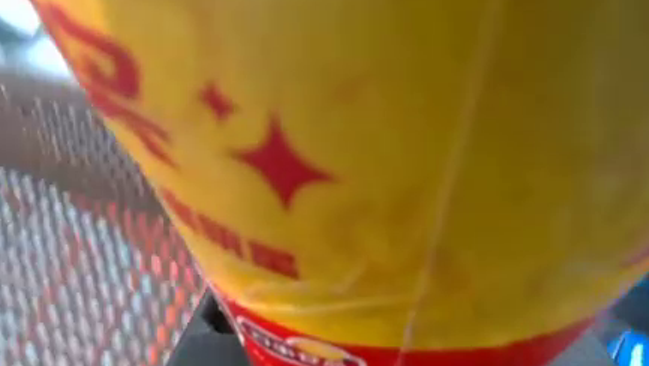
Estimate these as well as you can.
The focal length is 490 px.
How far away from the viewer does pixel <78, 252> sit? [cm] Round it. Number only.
26
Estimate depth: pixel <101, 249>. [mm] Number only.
262
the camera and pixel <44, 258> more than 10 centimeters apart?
yes
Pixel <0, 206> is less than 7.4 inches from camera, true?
no
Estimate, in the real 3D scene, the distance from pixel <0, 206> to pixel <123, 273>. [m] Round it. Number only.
0.09
